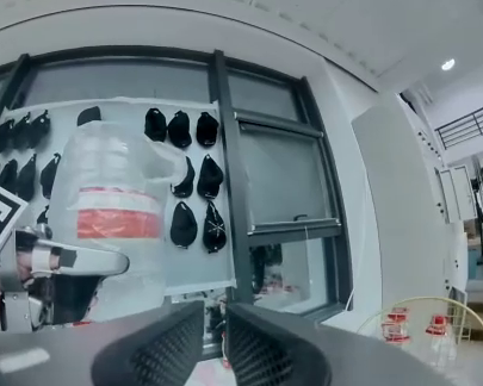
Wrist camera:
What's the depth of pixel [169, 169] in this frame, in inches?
roughly 16.1 inches
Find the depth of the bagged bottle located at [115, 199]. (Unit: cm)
roughly 30.7 centimetres
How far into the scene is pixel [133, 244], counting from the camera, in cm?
roughly 31.3 centimetres
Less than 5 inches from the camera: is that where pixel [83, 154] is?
no
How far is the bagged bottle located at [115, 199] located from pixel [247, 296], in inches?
roughly 34.4 inches
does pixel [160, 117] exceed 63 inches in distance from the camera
no
